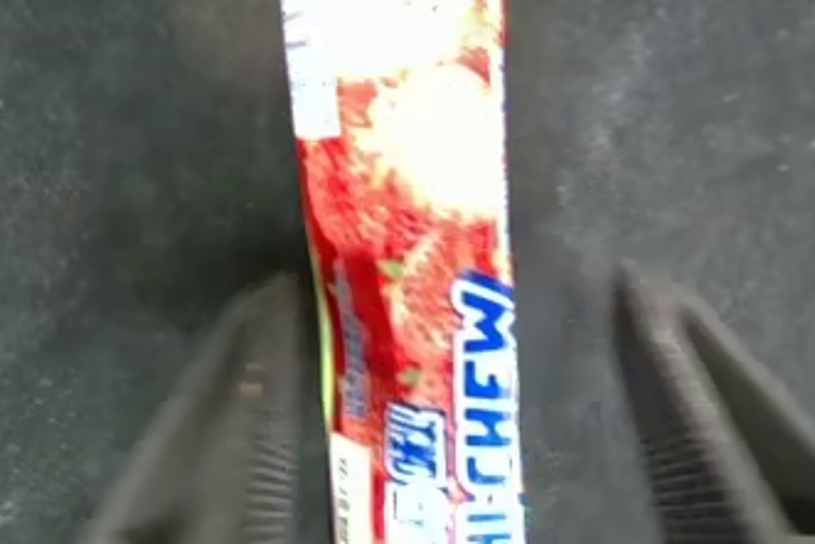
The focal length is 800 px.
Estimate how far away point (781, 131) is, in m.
0.171
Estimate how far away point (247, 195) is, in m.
0.110
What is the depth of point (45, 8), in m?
0.094
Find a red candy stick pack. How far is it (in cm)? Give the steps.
Location: (417, 308)
Edges: (317, 287), (512, 279)
Size in pixels = sqrt((512 - 317)^2 + (287 - 279)^2) = 195 px
True size ≈ 2.6 cm
Depth = focal length * true size / size in pixels = 800 * 2.6 / 195 = 10.7 cm
